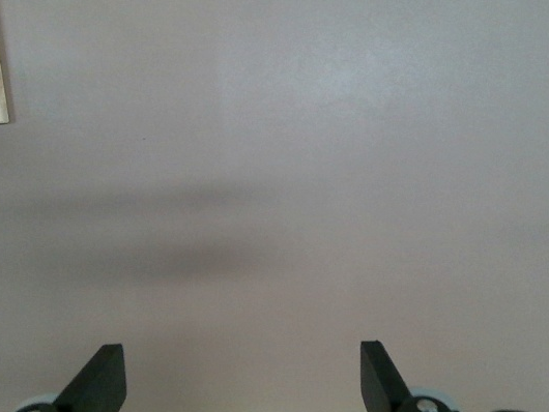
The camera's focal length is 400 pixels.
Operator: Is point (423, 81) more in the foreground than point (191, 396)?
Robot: yes
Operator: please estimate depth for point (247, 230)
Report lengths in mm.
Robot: 572 mm
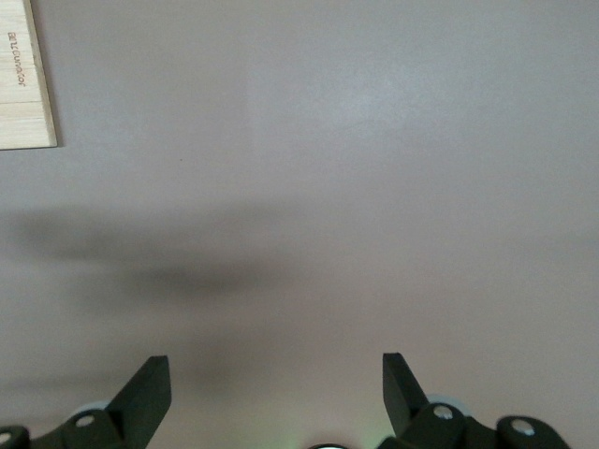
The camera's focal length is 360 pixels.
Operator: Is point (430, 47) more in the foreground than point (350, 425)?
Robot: yes
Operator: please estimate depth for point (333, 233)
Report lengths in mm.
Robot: 564 mm
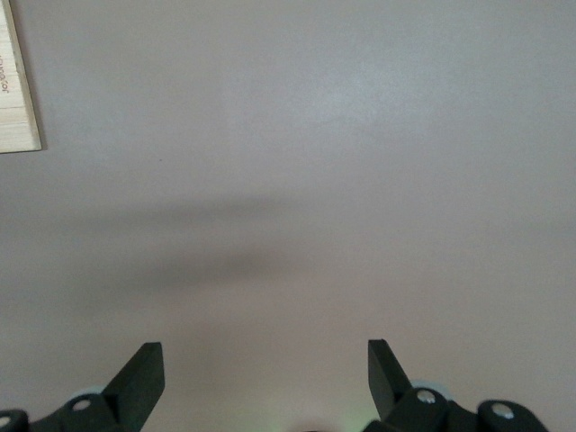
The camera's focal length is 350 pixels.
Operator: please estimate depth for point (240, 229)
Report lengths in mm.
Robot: 564 mm
